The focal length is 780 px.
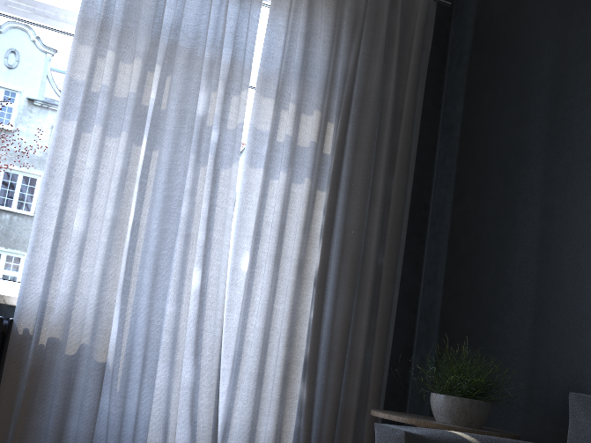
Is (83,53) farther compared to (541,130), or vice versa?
(541,130)

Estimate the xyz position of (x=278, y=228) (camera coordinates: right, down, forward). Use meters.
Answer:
(-0.08, 0.03, 3.74)

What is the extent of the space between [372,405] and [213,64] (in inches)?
70.6

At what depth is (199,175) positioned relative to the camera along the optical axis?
352 centimetres

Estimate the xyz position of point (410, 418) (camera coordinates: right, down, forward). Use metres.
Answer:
(0.44, 0.75, 3.03)

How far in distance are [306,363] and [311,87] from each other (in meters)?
1.34

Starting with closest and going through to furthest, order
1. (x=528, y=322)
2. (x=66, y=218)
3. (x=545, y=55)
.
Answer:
(x=66, y=218), (x=528, y=322), (x=545, y=55)

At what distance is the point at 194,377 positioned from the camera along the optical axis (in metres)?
3.41

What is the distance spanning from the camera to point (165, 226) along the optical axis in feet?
11.3

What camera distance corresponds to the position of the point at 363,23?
13.2 feet

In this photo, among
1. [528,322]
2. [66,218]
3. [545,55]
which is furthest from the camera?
[545,55]

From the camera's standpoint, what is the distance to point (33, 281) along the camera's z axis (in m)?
3.21

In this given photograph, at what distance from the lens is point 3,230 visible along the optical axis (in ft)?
11.7

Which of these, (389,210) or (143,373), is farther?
(389,210)

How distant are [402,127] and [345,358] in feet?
3.98

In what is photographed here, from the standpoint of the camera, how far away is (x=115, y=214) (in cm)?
338

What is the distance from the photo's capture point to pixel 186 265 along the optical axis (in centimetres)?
344

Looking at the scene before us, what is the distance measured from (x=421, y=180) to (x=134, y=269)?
1750 mm

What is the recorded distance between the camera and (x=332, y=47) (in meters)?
3.96

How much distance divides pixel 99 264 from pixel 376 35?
6.12ft

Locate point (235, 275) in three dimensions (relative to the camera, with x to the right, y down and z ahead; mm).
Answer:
(-278, 248, 3606)

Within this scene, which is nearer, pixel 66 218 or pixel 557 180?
pixel 66 218

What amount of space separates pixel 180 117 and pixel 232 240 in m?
0.62
